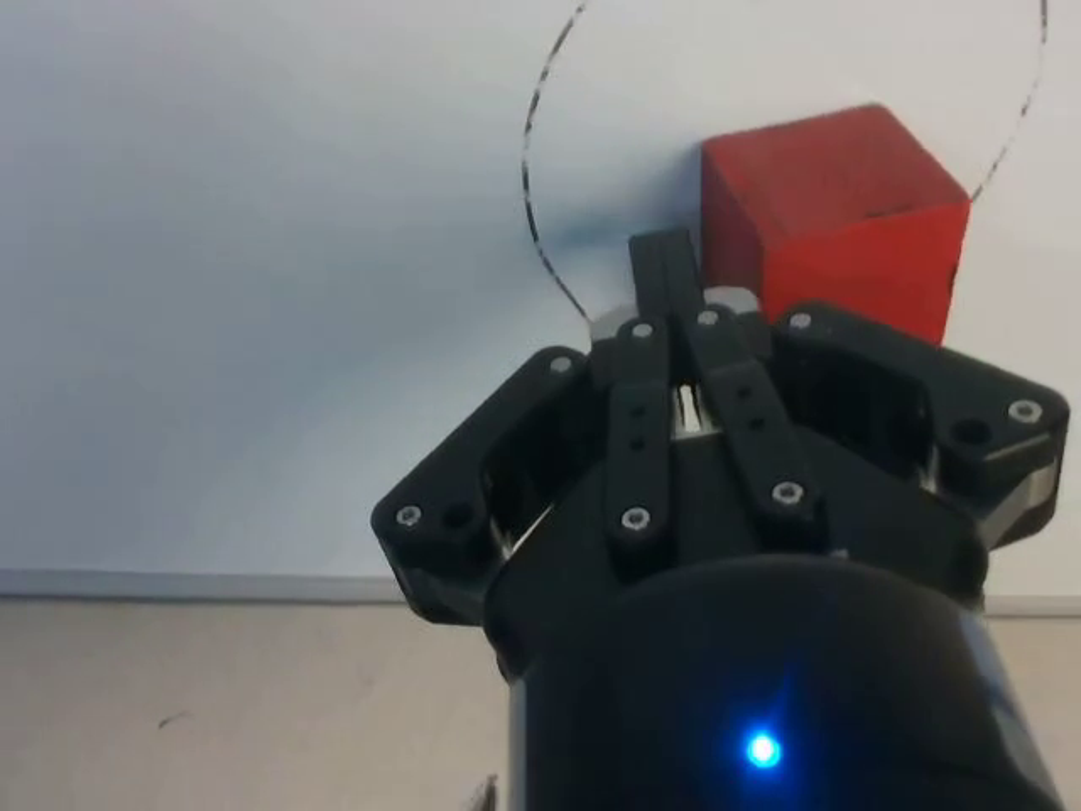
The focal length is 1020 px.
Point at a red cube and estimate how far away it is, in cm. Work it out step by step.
Position in the image: (831, 206)
Endpoints: (701, 194), (964, 232)
Span in pixels = √((964 − 701)² + (232 − 194)²) = 266 px
Physical span ≈ 6.8 cm
Distance from the camera = focal length × physical span ÷ span in pixels = 1020 × 6.8 ÷ 266 = 26.1 cm
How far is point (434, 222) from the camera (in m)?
0.280
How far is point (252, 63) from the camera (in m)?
0.242
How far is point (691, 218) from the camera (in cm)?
29.2
